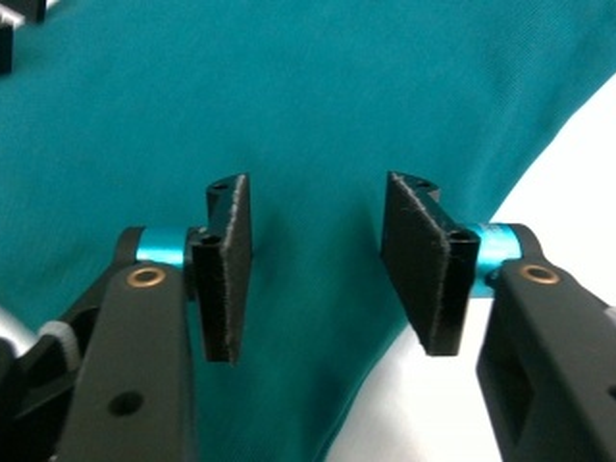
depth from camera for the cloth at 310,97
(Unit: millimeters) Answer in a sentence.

The image puts the cloth at 310,97 at a depth of 157 millimetres.

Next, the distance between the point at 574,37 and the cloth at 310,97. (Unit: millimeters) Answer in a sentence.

The straight-line distance between the point at 574,37 and the cloth at 310,97 is 102 millimetres.

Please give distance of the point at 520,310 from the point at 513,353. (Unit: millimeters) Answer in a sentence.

The distance of the point at 520,310 from the point at 513,353 is about 10 millimetres.

